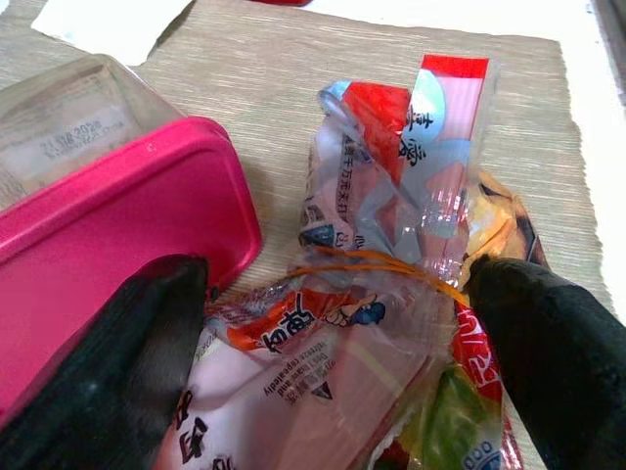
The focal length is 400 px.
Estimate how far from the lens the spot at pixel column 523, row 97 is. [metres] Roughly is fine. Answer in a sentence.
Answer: The spot at pixel column 523, row 97 has a depth from the camera of 0.19 meters.
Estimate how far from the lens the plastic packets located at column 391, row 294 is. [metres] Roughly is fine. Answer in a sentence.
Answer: The plastic packets located at column 391, row 294 have a depth from the camera of 0.10 meters.
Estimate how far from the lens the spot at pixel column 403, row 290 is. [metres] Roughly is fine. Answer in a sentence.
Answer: The spot at pixel column 403, row 290 has a depth from the camera of 0.10 meters.
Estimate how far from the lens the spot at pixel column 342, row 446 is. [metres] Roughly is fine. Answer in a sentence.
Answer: The spot at pixel column 342, row 446 has a depth from the camera of 0.07 meters.
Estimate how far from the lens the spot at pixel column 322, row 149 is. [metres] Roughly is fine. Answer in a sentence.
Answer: The spot at pixel column 322, row 149 has a depth from the camera of 0.13 meters.
